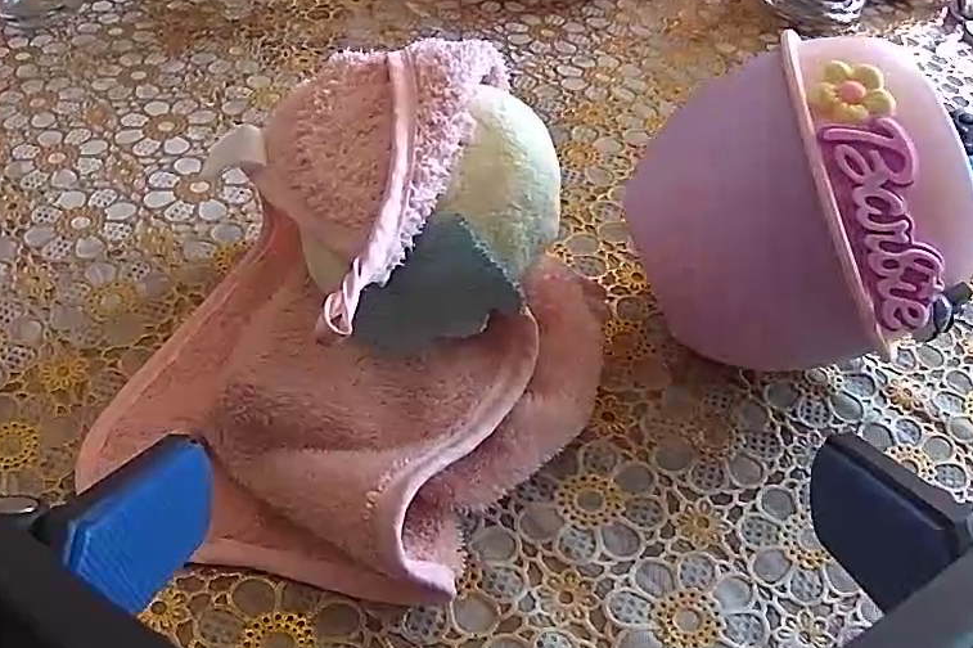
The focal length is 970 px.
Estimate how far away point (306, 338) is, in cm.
25.2
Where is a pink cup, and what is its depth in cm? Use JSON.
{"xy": [805, 207], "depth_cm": 24.6}
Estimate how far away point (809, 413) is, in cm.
30.3
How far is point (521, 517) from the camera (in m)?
0.262
